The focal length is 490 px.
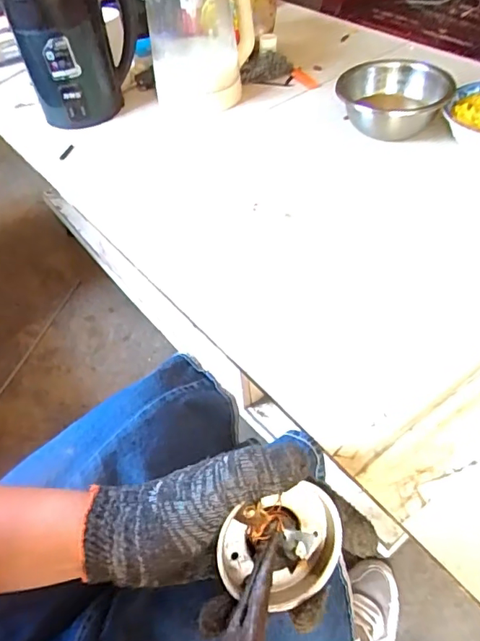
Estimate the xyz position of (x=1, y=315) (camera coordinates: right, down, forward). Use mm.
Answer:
(-584, -12, 1193)

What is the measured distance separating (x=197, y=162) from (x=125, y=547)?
755 mm

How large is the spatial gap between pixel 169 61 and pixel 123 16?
5.83 inches

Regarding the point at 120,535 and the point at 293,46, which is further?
the point at 293,46

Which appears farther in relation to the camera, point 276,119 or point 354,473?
point 276,119

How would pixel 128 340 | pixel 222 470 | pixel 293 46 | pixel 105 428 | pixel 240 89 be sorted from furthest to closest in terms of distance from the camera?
pixel 128 340 > pixel 293 46 > pixel 240 89 > pixel 105 428 > pixel 222 470

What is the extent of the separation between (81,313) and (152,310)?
224 millimetres

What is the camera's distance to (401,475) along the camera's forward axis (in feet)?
1.39

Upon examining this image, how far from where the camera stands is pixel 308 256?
868 mm

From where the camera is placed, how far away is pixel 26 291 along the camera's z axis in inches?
49.16

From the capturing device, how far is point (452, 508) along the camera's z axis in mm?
401

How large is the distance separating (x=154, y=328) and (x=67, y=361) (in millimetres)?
211

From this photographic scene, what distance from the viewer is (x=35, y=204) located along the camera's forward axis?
1.40 metres

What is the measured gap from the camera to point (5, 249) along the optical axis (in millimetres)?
1343

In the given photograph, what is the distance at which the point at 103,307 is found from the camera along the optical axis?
1175mm

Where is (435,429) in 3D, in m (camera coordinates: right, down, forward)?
(0.180, 0.101, 0.447)

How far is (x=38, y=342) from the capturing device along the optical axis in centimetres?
113.1

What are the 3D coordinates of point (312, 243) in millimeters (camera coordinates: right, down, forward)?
(128, -136, 863)

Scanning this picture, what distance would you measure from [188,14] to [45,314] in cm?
73.4

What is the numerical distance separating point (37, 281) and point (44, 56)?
2.036ft

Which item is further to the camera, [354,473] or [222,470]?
[354,473]

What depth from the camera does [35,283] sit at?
50.02 inches

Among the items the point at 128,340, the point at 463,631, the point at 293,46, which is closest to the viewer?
the point at 463,631
